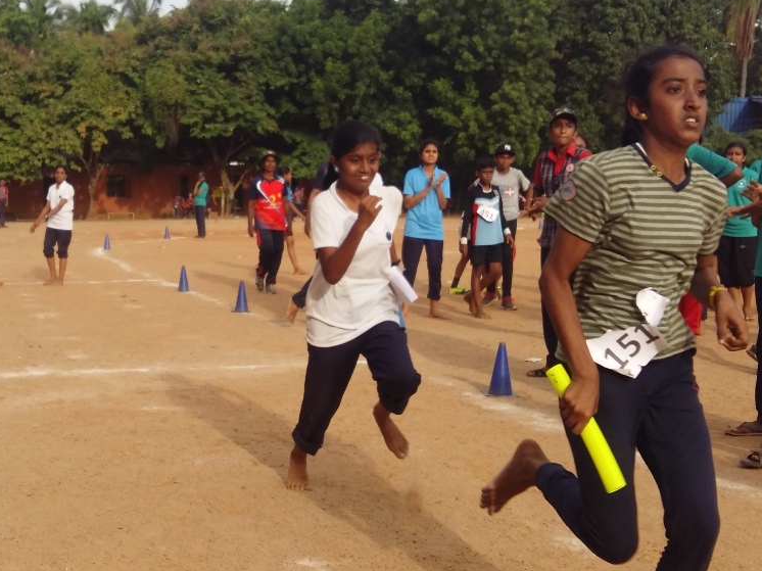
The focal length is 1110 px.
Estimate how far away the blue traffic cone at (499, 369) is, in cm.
822.7
